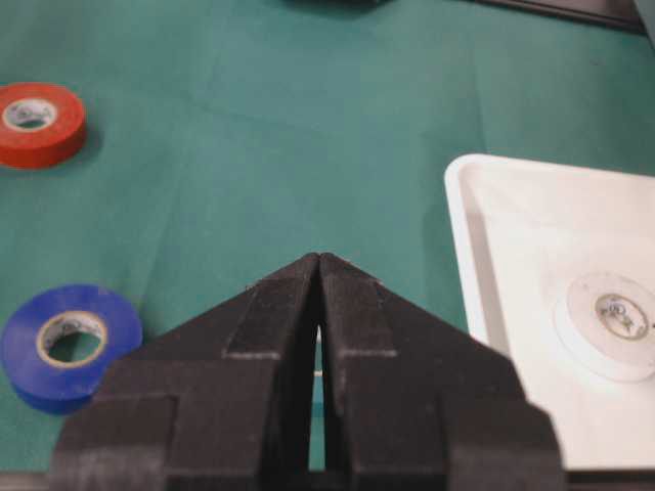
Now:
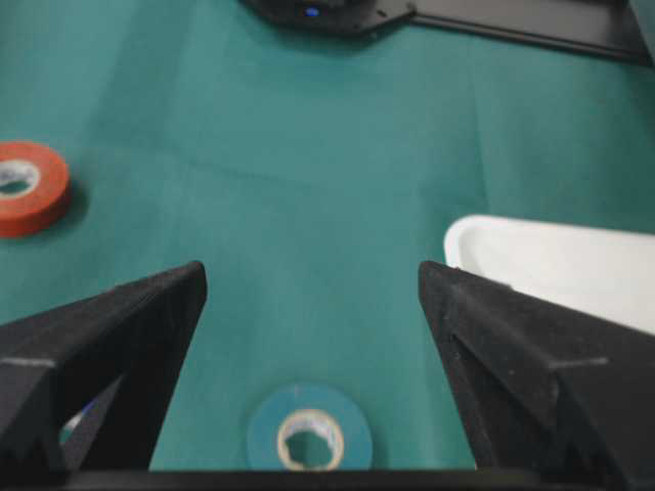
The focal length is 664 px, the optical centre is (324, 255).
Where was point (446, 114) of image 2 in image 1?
[446, 71]
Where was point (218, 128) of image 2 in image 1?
[226, 78]
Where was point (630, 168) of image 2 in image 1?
[624, 123]
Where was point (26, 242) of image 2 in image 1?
[43, 173]
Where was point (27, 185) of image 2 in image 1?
[44, 122]
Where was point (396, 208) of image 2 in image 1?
[398, 152]
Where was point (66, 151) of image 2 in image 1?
[80, 95]
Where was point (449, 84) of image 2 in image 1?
[449, 45]
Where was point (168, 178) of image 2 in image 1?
[179, 120]
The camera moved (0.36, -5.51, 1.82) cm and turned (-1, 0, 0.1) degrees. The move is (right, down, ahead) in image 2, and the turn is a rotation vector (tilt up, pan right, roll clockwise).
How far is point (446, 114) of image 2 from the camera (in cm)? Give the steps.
Same point in image 1: (446, 71)
Lens distortion: small
Corrected for the turn = (446, 71) rotated by (1, 0, -0.1) degrees = (446, 58)
Parallax in y = 58 - 114 = -56 px
Pixels from centre = 58 - 255 = -197 px
Depth = (focal length * move down - pixels from centre * move ahead) / parallax = (664 * (-5.51) - (-197) * 1.82) / (-56) = (-3658.64 - (-358.54)) / (-56) = -3300.1 / (-56) = 58.9 cm
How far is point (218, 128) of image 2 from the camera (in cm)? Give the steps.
Same point in image 1: (226, 78)
Lens distortion: small
Corrected for the turn = (226, 78) rotated by (1, 0, -0.1) degrees = (225, 66)
Parallax in y = 66 - 128 = -62 px
Pixels from centre = 66 - 255 = -189 px
Depth = (focal length * move down - pixels from centre * move ahead) / parallax = (664 * (-5.51) - (-189) * 1.82) / (-62) = (-3658.64 - (-343.98)) / (-62) = -3314.66 / (-62) = 53.5 cm
